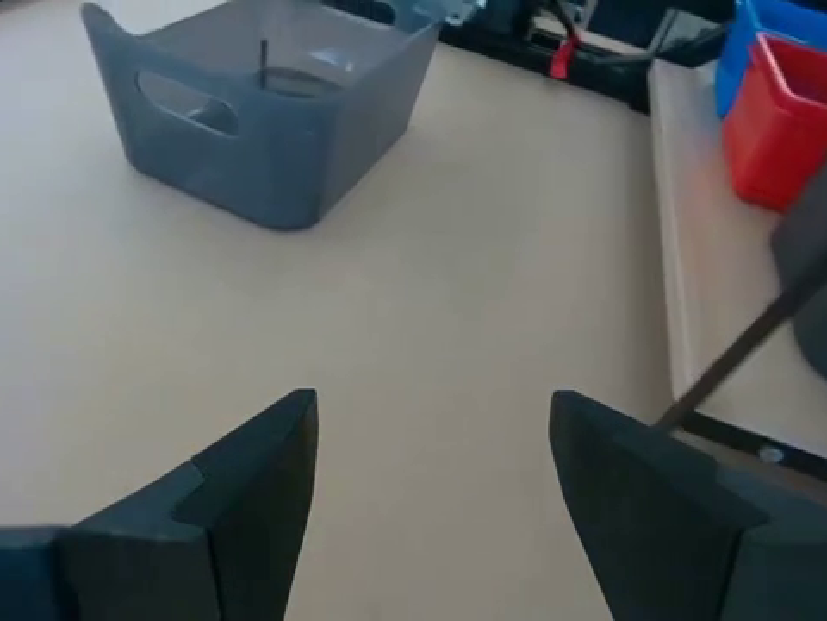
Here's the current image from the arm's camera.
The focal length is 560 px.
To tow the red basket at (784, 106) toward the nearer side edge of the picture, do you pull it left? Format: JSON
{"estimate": "no"}
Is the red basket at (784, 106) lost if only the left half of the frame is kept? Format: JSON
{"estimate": "yes"}
